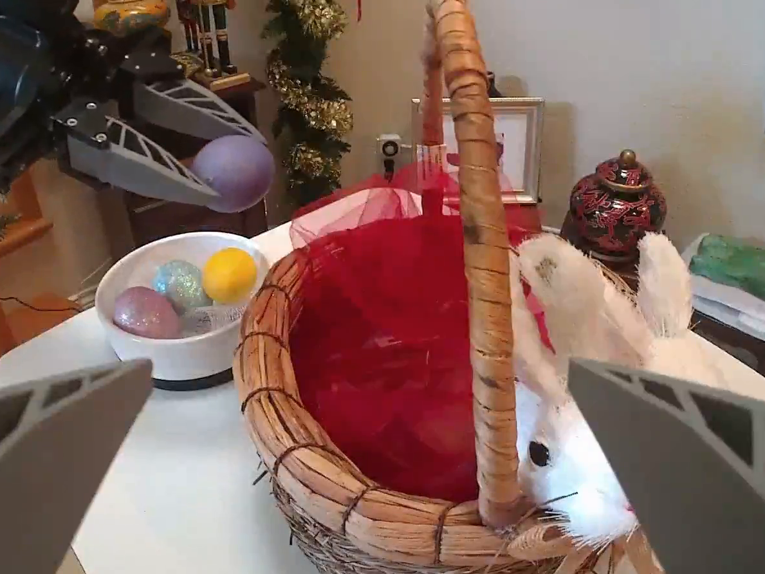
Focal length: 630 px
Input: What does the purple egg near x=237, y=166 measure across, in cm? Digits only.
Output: 3.7
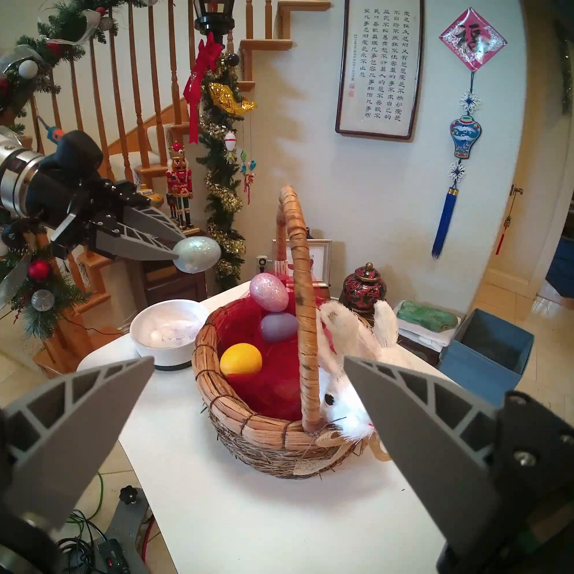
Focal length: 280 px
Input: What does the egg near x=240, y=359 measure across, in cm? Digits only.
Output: 4.4
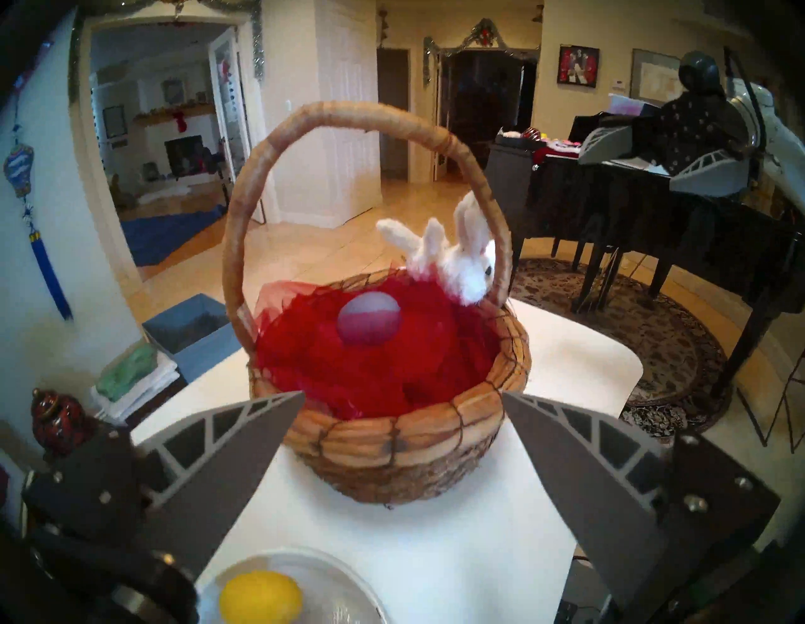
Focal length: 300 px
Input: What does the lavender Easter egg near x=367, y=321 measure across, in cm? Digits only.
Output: 4.8
